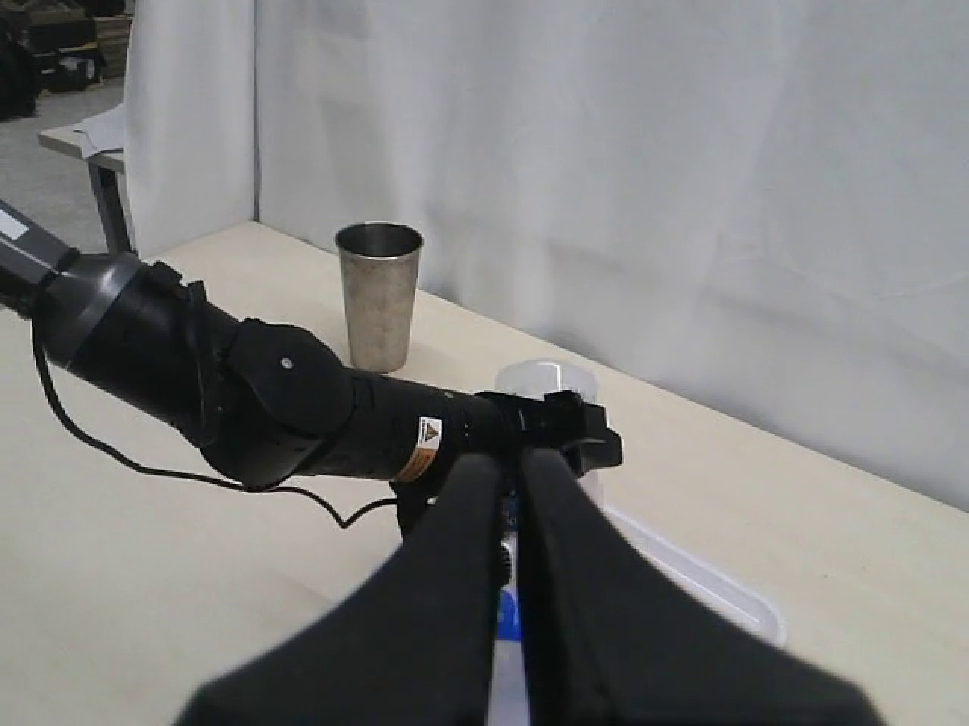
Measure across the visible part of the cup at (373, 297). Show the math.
True span ≈ 7.2 cm
Endpoints: (344, 297), (414, 297)
Span in the image = 414 − 344 = 70 px
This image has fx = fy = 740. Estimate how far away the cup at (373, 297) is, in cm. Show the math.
Distance = focal length × true span / span in the image = 740 × 7.2 / 70 = 76.1 cm
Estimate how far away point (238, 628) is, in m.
0.539
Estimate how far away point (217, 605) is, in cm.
55.3
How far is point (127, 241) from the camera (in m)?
1.608
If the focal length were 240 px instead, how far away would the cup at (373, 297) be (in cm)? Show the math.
Distance = focal length × true span / span in the image = 240 × 7.2 / 70 = 24.7 cm
